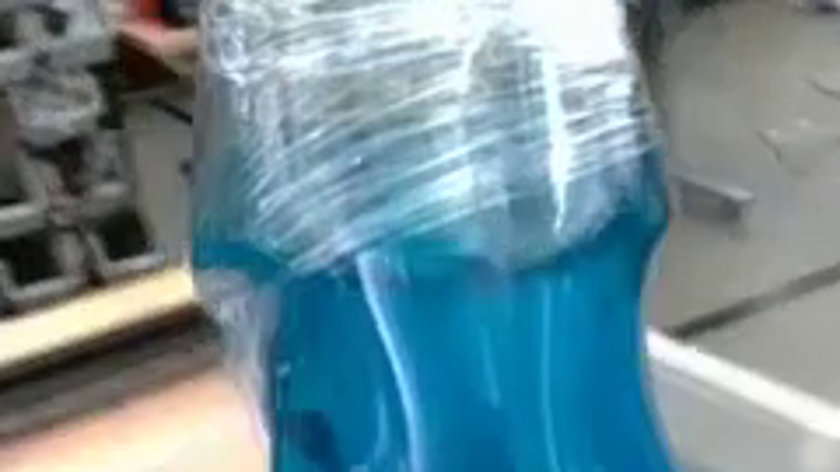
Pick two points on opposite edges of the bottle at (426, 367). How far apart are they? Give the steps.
Actual size ≈ 3.0 cm
Edges: (247, 379), (641, 354)
Apparent size = sqrt((641 - 247)^2 + (379 - 354)^2) = 395 px
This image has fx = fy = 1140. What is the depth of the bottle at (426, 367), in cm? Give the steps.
Distance = focal length * actual size / apparent size = 1140 * 3.0 / 395 = 8.7 cm
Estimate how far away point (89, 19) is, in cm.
224.0
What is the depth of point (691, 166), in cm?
335.3
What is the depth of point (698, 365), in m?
0.377
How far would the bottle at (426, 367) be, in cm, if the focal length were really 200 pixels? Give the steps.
Distance = focal length * actual size / apparent size = 200 * 3.0 / 395 = 1.5 cm
